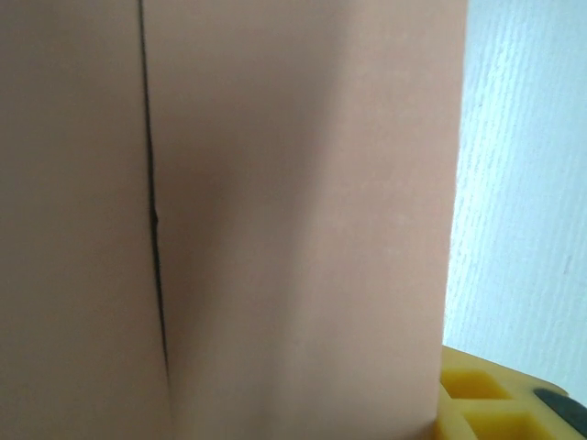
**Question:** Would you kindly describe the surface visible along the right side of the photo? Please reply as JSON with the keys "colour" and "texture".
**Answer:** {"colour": "pale bluish white", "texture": "finely streaked"}

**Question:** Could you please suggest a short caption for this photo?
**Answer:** Close-up of plain brown cardboard

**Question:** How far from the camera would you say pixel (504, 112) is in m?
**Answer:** 0.155 m

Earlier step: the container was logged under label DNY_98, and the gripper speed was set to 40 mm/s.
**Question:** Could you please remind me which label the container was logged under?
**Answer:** DNY_98

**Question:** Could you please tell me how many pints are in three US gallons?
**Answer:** 24 pints

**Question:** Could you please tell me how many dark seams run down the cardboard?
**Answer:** There is one dark seam running down the cardboard.

